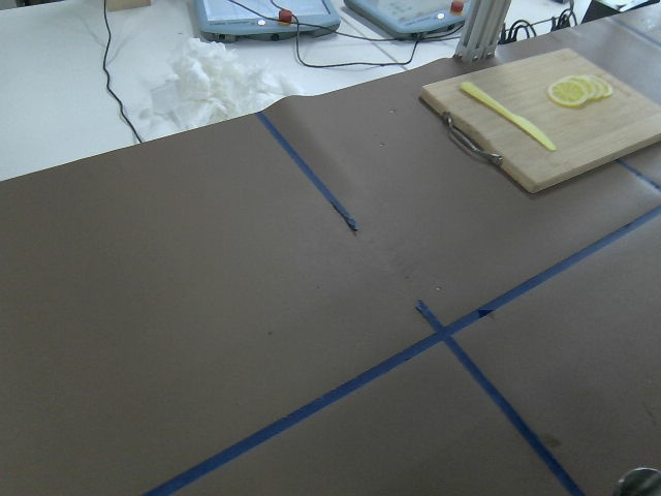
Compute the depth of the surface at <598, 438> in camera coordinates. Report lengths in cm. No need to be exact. 41 cm.
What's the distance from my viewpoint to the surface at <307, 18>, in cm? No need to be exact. 103 cm.
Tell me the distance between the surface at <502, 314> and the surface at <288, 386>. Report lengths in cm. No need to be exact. 23 cm.
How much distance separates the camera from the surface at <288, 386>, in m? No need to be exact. 0.41 m.
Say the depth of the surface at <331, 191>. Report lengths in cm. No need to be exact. 57 cm.
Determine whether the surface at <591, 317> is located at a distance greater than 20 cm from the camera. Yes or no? Yes.
